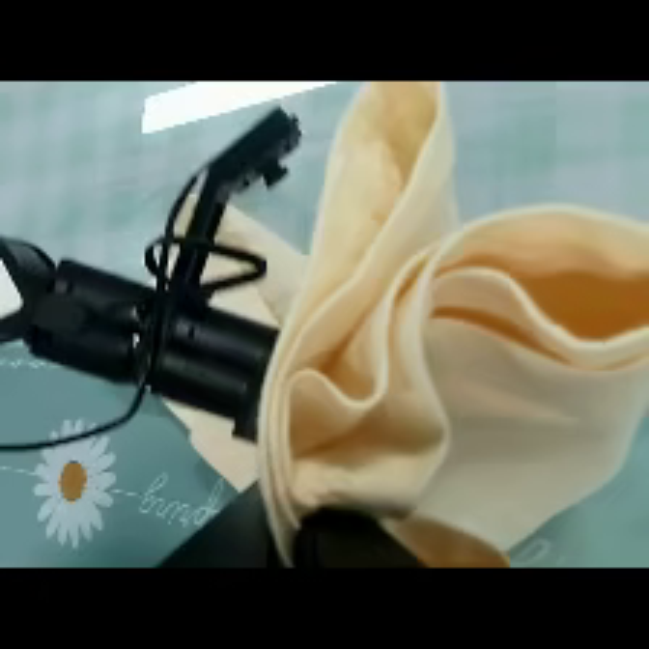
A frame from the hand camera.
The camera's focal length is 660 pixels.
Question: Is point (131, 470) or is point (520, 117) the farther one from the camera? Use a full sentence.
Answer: Comparing point (131, 470) with point (520, 117), the object at greater depth is point (131, 470).

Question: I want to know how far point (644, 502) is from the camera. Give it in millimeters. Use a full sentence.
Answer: The camera is separated from point (644, 502) by 370 mm.

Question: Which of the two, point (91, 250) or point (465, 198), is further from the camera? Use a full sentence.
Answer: Of point (91, 250) and point (465, 198), the more distant from the viewpoint is point (91, 250).

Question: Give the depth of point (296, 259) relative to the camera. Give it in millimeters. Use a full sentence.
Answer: From the viewpoint of this photo, point (296, 259) is 521 mm away.

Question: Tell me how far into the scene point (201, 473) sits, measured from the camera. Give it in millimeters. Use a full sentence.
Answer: The camera is separated from point (201, 473) by 545 mm.

